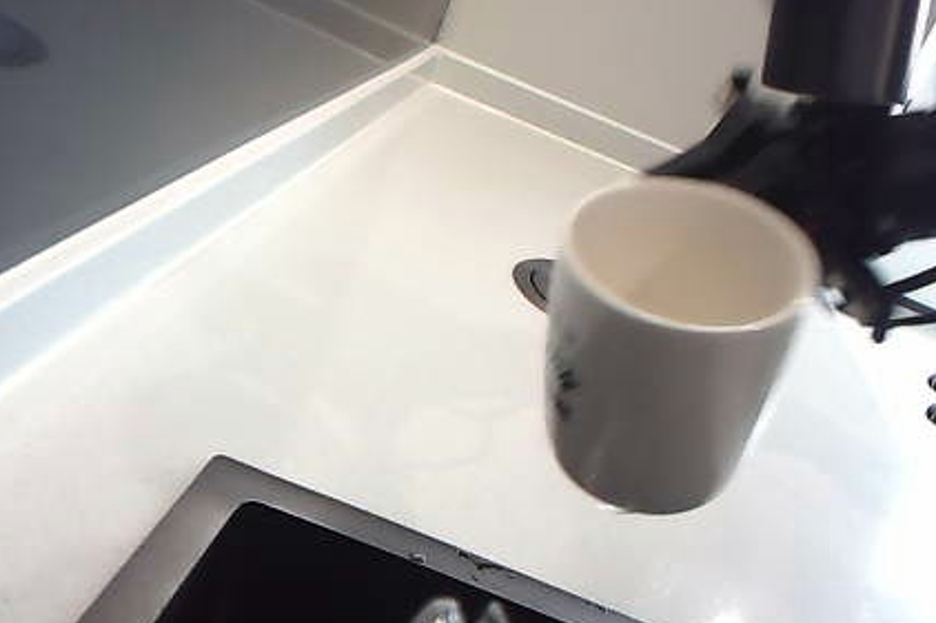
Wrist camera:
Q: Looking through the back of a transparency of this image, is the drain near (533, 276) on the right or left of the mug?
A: right
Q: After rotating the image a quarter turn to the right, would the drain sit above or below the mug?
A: above
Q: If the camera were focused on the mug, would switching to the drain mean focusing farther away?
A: yes
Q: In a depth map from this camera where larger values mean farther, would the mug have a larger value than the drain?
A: no
